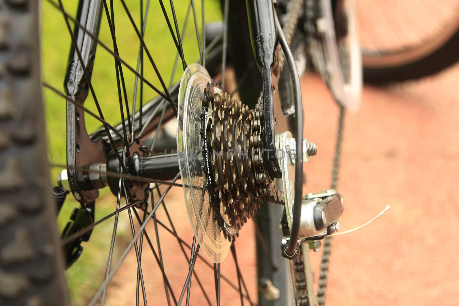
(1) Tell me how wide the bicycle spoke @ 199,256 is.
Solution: 2 millimetres
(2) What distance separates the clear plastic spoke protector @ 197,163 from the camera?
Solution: 450 millimetres
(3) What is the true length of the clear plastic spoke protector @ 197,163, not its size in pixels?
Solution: 130 millimetres
